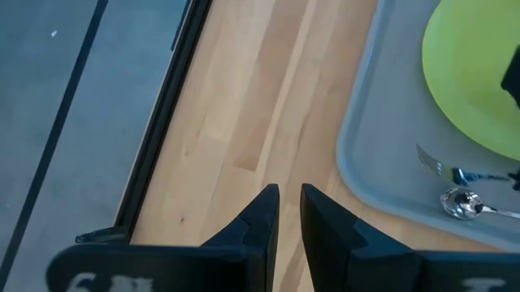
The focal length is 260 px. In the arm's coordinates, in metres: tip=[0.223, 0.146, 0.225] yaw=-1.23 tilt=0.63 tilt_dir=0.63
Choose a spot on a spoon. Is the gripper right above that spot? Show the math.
Spoon: at (463, 203)
Where the gripper would land: (309, 208)
Offset right in the image ≈ 0.167 m
Offset up in the image ≈ 0.002 m
Image right, in the arm's axes = (cos(yaw), sin(yaw)) = (cos(-1.23), sin(-1.23)) = (0.334, -0.942)
Image up, in the arm's axes = (-sin(yaw), cos(yaw)) = (0.942, 0.334)
Move = offset right × image right + offset up × image up = 0.167 × (0.334, -0.942) + 0.002 × (0.942, 0.334) = (0.058, -0.157) m
New position = tip + move = (0.223, 0.146) + (0.058, -0.157) = (0.281, -0.011) m
Distance to move = √(0.058² + (-0.157)²) = 0.167 m
Lined up (within 0.02 m)? 0.167 ≥ 0.02, so no
